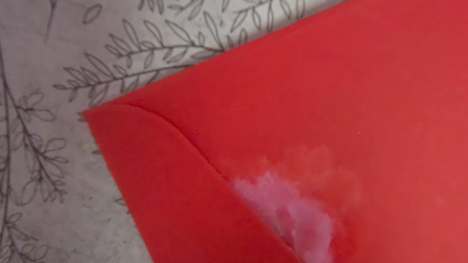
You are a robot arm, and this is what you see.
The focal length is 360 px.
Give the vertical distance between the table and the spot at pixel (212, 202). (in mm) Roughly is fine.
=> 0 millimeters
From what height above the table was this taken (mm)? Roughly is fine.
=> 87 millimeters
